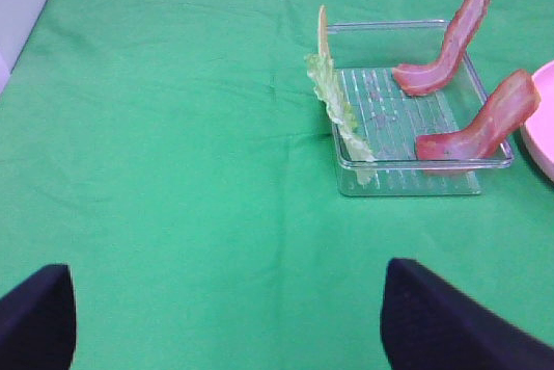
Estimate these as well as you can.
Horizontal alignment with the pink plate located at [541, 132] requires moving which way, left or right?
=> Right.
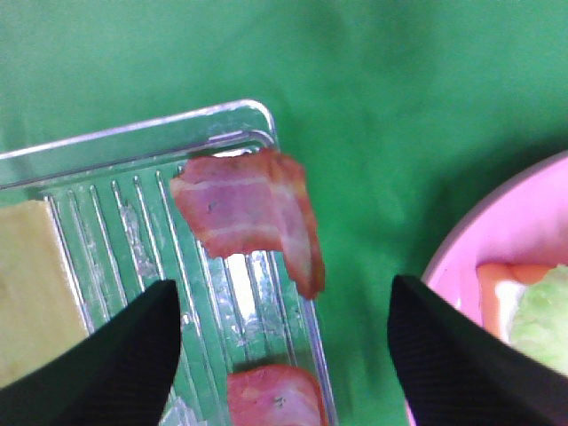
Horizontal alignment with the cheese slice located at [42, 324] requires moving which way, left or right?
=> Left.
